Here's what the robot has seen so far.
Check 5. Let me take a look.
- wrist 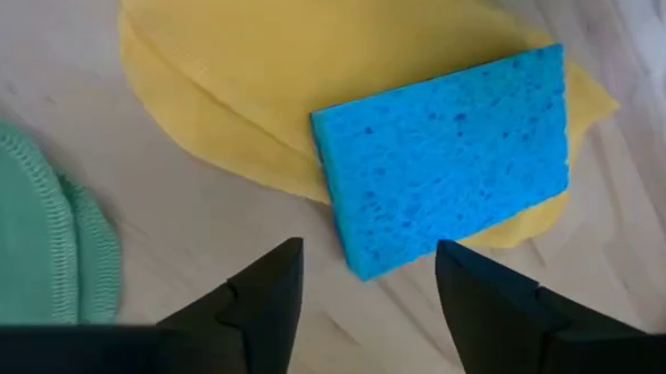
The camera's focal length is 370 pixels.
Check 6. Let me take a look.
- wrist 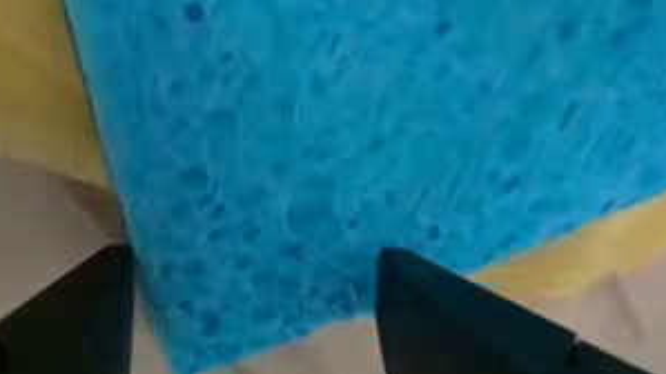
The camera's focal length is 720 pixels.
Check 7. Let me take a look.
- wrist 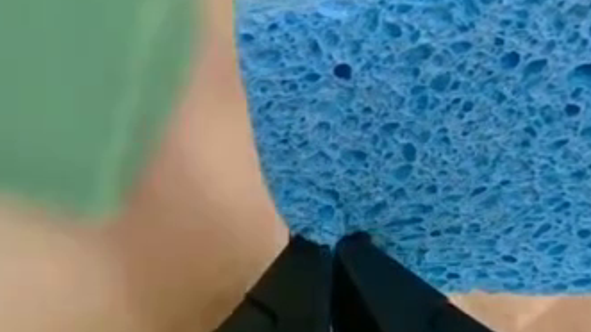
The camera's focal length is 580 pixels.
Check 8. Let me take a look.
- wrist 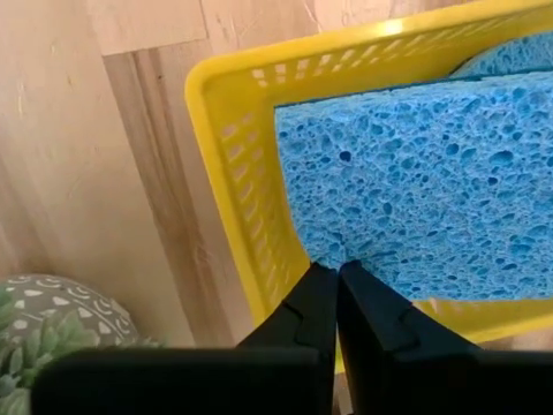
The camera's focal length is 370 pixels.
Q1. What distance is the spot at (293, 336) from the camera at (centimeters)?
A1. 6.2 cm from the camera.

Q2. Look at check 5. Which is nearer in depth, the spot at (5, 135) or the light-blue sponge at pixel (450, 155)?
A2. The spot at (5, 135), it seems.

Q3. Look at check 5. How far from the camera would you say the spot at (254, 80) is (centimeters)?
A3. I'd estimate 12.2 cm.

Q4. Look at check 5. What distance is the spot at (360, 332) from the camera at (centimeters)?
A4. That's 15.9 cm.

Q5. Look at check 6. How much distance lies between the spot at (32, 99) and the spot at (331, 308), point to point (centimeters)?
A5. Approximately 5.5 cm.

